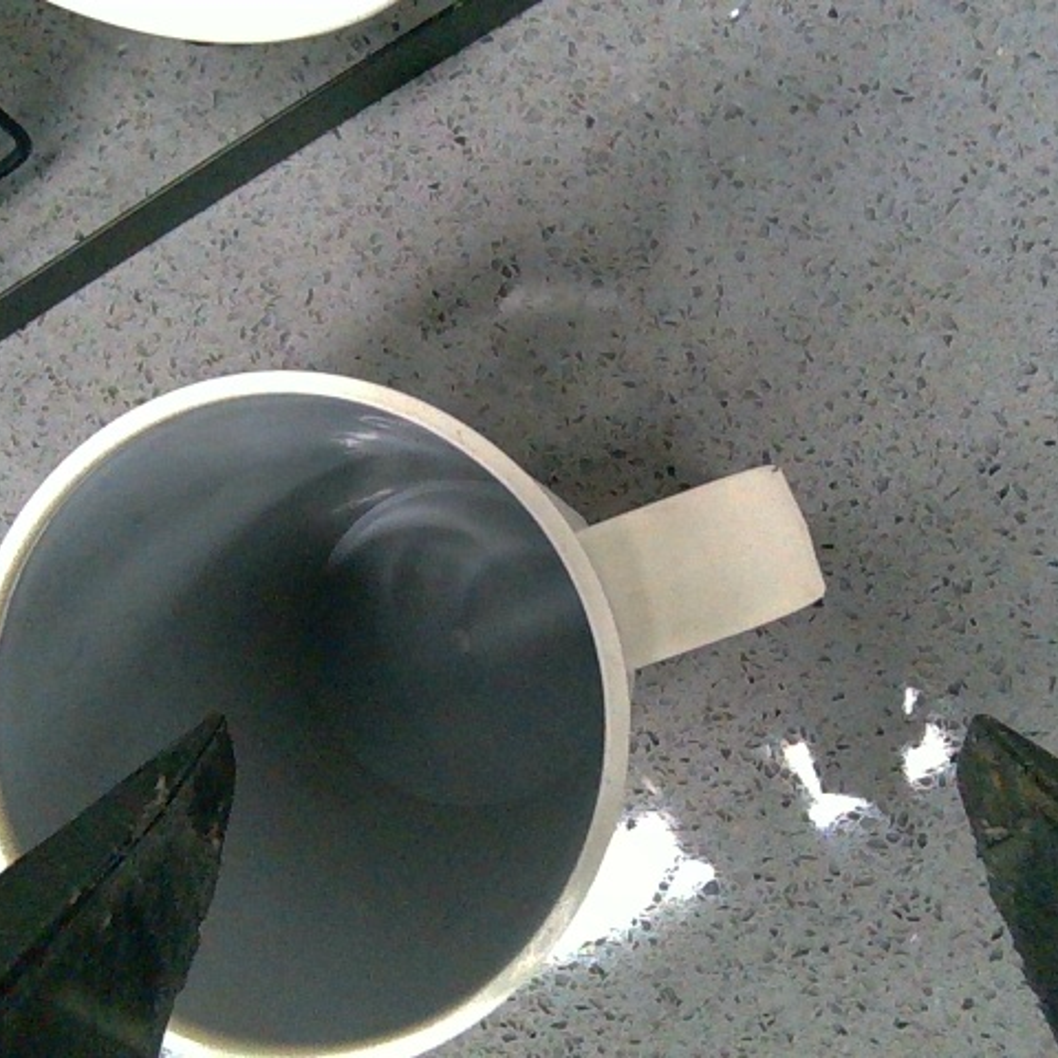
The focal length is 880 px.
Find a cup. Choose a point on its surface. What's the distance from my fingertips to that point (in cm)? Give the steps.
Where the fingertips would meet: at (577, 736), depth ~ 10.0 cm
Cup: at (466, 772), depth ~ 19.6 cm
Forward = object depth - fingertip depth = 19.6 - 10.0 = 9.6 cm
Right of the fingertips ~ -1.7 cm
Down from the fingertips ~ 3.0 cm
Straight-line distance = sqrt(forward**2 + right**2 + down**2) = sqrt(9.6**2 + (-1.7)**2 + 3.0**2) = 10.2 cm
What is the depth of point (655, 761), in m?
0.189
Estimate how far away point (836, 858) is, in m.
0.182
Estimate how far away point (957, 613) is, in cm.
17.8
